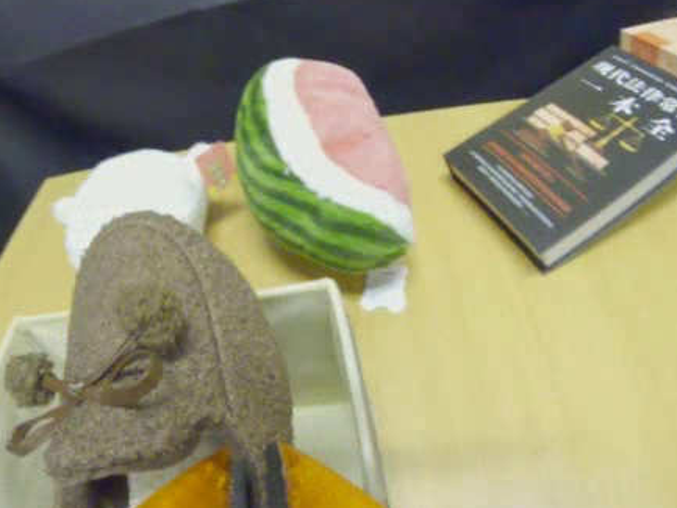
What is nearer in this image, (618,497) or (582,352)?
(618,497)

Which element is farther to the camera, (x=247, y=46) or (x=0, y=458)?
(x=247, y=46)

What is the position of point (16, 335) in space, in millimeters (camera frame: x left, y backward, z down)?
(188, -251, 59)

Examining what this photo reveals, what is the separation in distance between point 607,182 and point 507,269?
0.132 m

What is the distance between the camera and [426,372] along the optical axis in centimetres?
38.0

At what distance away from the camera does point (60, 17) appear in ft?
1.896

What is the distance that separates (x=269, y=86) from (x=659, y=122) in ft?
1.271

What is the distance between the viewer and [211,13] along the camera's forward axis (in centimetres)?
61.2

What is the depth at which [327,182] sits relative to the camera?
0.390 metres

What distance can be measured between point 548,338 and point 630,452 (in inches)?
5.17

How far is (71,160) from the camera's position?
0.776 metres

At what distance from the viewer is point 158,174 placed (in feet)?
1.466

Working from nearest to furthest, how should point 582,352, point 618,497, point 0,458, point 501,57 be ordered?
1. point 0,458
2. point 618,497
3. point 582,352
4. point 501,57

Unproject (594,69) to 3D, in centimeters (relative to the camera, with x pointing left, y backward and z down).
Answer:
(-29.9, -48.2, -23.1)

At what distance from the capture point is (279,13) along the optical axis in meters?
0.623

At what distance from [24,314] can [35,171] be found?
16.51 inches

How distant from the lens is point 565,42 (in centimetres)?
69.1

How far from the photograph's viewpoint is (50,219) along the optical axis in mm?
640

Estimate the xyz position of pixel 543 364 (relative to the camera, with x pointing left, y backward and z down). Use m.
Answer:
(-0.161, -0.361, 0.100)

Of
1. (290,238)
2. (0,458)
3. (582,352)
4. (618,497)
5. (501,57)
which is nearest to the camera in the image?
(0,458)

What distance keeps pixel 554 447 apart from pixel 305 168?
1.016 feet

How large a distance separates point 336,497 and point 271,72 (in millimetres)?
449

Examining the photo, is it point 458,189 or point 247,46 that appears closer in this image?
point 458,189
